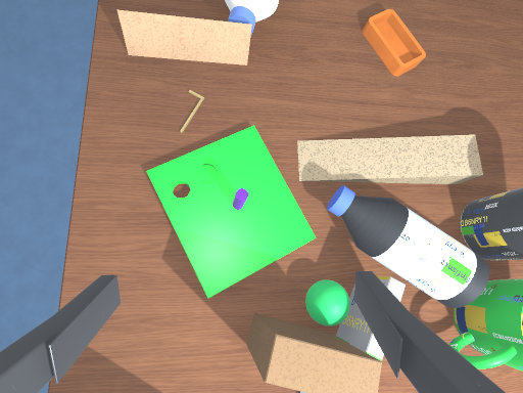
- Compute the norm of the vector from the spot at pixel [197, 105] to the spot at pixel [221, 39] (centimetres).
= 7.8
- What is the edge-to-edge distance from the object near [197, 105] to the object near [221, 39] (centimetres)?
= 4.0
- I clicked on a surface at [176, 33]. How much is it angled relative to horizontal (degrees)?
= 73
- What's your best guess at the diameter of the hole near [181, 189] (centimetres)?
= 1.8
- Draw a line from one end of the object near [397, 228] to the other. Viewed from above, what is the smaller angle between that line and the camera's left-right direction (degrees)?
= 32
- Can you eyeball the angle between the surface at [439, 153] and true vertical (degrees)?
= 79
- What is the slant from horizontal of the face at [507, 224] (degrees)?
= 90
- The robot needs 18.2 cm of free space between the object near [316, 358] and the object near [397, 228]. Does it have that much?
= no
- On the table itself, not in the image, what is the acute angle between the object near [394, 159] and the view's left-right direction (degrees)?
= 1
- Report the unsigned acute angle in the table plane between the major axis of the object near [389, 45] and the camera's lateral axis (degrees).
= 58
